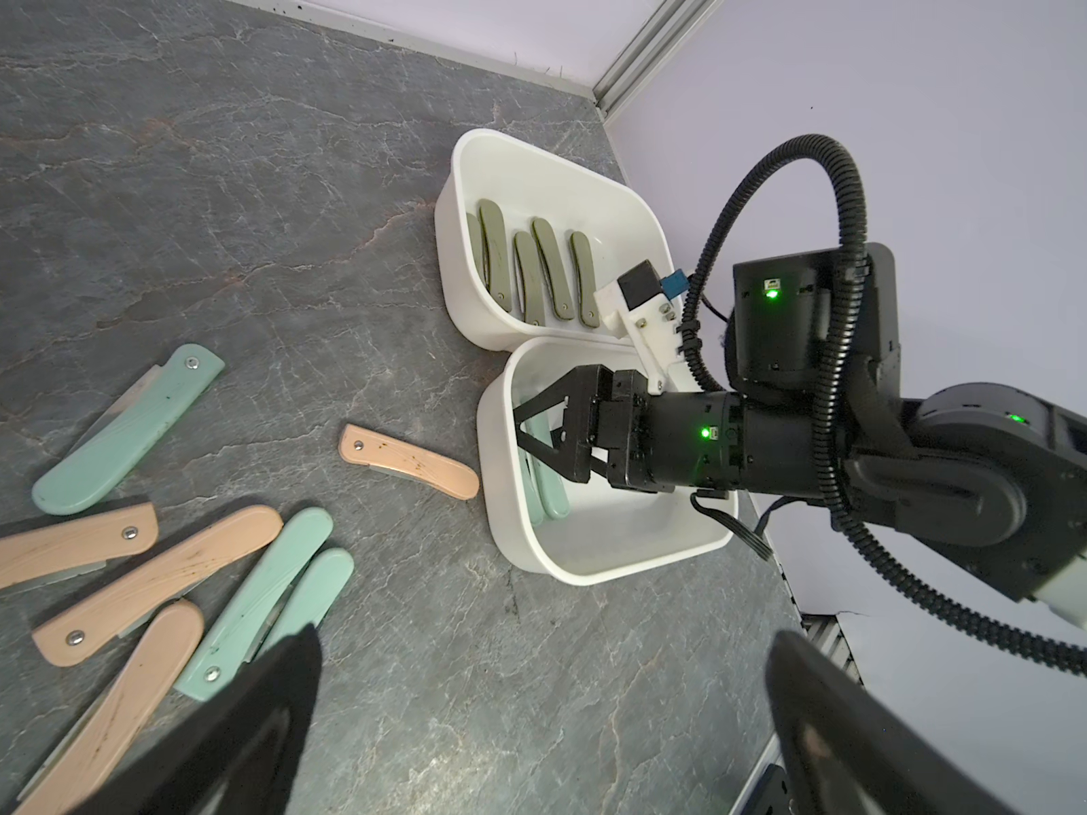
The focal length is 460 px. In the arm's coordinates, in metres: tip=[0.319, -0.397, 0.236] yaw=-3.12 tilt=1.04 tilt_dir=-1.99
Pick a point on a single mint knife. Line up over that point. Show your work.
Single mint knife: pixel (131, 426)
Where the gripper would land: (301, 637)
Offset right in the image ~ -0.100 m
Offset up in the image ~ 0.090 m
Image right, in the arm's axes = (cos(yaw), sin(yaw)) = (cos(-3.12), sin(-3.12)) = (-1.000, -0.022)
Image up, in the arm's axes = (-sin(yaw), cos(yaw)) = (0.022, -1.000)
Move = offset right * image right + offset up * image up = -0.100 * (-1.000, -0.022) + 0.090 * (0.022, -1.000) = (0.102, -0.088) m
New position = tip + move = (0.319, -0.397) + (0.102, -0.088) = (0.421, -0.485) m
Distance to move = sqrt(0.102**2 + (-0.088)**2) = 0.135 m
Lined up to begin with (within 0.02 m)? 0.135 >= 0.02, so no
